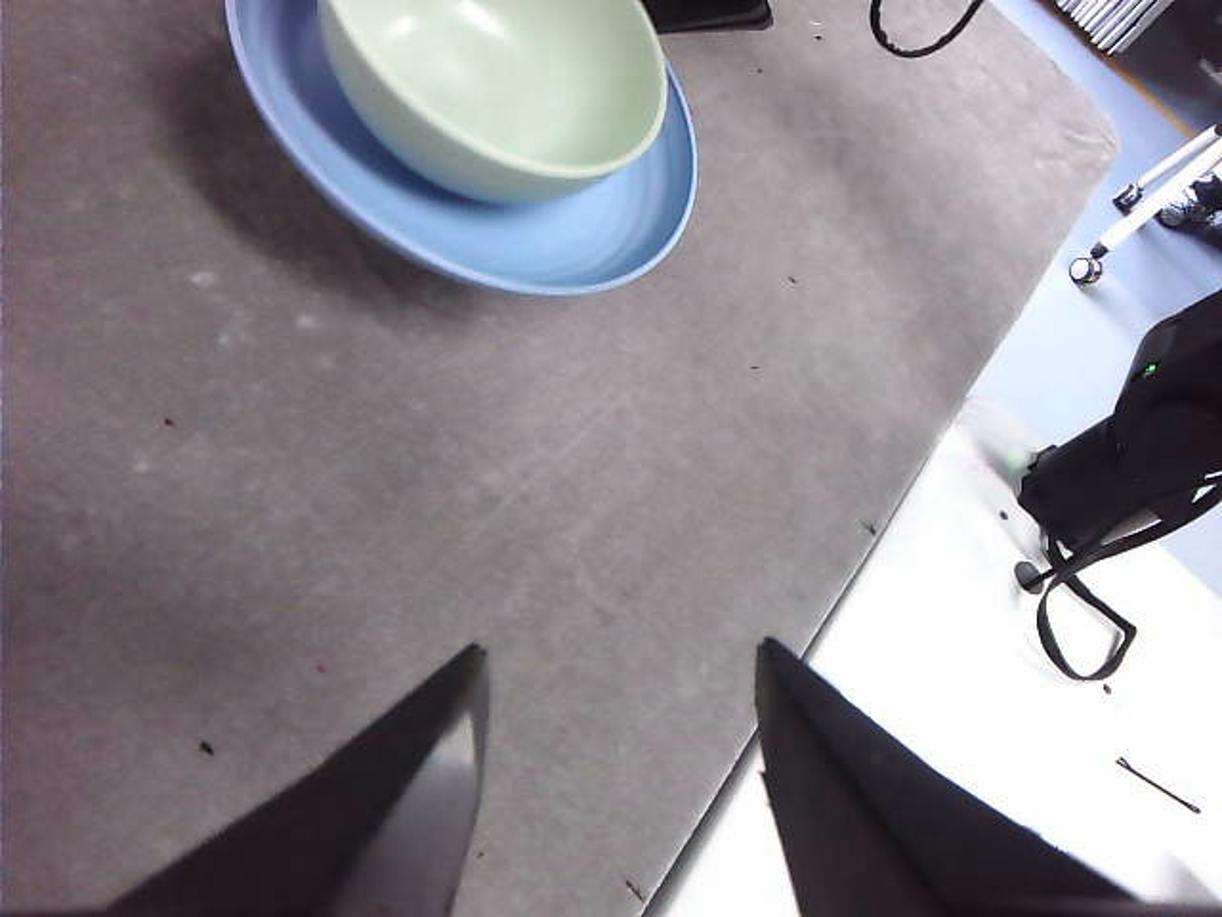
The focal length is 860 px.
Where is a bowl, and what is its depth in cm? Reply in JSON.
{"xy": [510, 100], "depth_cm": 43.6}
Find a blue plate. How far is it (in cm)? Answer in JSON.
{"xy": [592, 239], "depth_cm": 42.5}
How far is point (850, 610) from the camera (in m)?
0.426
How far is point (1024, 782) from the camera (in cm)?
42.0
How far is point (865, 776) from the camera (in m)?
0.083
